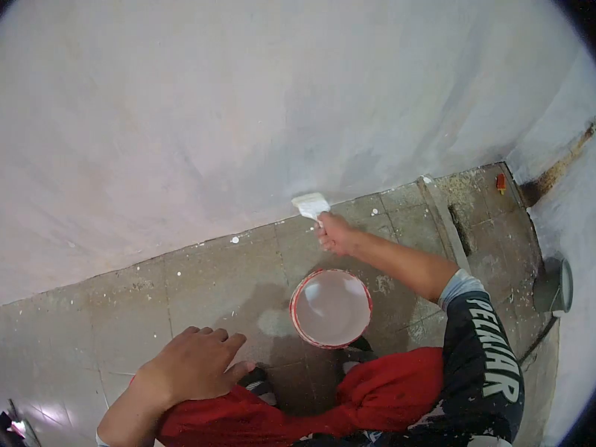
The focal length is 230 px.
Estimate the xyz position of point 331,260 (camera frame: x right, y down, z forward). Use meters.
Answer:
(0.106, 0.116, 0.708)

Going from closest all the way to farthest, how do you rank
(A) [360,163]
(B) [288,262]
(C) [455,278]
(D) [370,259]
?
(C) [455,278] < (D) [370,259] < (A) [360,163] < (B) [288,262]

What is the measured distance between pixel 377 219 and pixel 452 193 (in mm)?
464

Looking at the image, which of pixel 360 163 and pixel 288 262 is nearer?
pixel 360 163

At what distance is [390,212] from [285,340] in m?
0.551

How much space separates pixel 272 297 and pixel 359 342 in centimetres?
29.1

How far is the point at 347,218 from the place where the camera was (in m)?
0.758

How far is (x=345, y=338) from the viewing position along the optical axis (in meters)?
0.594

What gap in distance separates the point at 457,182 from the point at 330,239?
856mm

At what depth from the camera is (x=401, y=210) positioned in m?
0.780

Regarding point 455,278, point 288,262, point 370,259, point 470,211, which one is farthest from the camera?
point 470,211

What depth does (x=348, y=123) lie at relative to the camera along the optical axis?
0.418m

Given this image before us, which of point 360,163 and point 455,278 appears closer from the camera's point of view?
point 455,278

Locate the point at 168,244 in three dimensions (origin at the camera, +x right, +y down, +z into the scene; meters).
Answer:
(-0.395, 0.063, 0.619)

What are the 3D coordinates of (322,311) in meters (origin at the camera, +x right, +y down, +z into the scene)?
(0.071, 0.251, 0.622)

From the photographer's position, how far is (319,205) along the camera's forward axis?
0.574 m

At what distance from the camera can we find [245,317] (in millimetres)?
616

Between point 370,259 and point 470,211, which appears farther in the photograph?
point 470,211

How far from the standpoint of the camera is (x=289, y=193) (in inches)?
23.80

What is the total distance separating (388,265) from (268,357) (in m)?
0.427

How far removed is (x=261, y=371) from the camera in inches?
21.33

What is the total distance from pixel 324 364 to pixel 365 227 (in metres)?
0.452

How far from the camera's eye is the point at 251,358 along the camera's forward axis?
1.834ft
